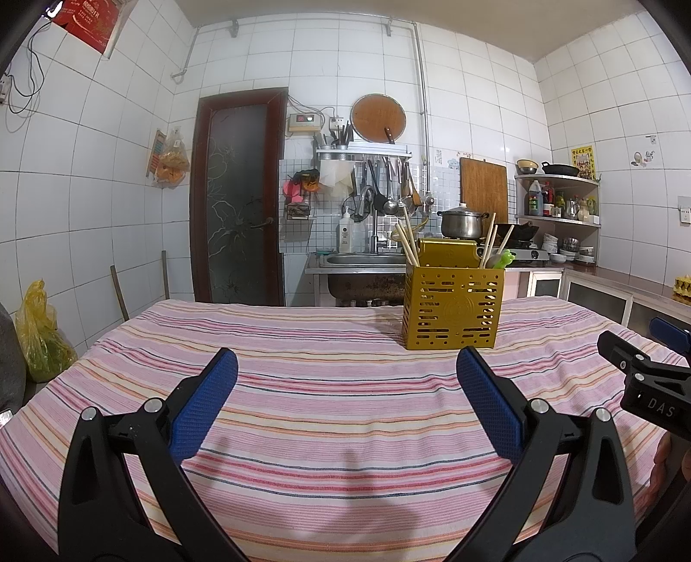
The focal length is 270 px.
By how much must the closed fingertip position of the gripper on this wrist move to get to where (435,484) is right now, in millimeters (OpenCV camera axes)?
(69, 124, 18)

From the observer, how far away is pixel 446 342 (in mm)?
386

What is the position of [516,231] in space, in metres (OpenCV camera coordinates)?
(1.029, -0.268, 1.353)

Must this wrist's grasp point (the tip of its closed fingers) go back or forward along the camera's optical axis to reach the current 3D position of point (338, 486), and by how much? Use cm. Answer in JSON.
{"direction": "forward", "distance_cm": 2.3}

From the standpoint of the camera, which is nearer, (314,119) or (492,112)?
(314,119)

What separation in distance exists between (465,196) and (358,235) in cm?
81.6

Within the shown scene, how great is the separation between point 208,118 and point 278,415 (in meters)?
1.922

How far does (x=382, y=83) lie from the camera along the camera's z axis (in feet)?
4.890

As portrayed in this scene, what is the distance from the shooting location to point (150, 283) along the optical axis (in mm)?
1405

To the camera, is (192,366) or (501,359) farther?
(501,359)

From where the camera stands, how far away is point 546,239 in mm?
1651

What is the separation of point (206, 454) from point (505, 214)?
2.133 m

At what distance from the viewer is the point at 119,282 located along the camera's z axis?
106.6cm

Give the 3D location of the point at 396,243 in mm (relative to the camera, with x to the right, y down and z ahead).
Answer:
(316, -198, 1623)

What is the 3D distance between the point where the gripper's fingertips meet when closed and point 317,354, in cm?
25.3

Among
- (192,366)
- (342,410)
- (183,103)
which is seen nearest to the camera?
(342,410)

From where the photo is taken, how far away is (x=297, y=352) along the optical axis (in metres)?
0.369

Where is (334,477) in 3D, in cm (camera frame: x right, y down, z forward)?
(-0.9, 15.5, 16.2)

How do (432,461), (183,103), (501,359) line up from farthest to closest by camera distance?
(183,103) > (501,359) > (432,461)

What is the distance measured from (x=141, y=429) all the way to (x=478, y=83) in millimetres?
2448

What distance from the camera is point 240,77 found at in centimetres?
138.4

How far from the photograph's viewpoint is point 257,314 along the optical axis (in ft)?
1.672

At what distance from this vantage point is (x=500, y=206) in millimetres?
1705

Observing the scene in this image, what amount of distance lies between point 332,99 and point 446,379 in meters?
1.772

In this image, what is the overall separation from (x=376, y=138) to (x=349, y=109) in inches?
10.78

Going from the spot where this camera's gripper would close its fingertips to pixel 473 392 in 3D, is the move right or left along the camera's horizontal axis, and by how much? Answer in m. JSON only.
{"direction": "right", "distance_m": 0.050}
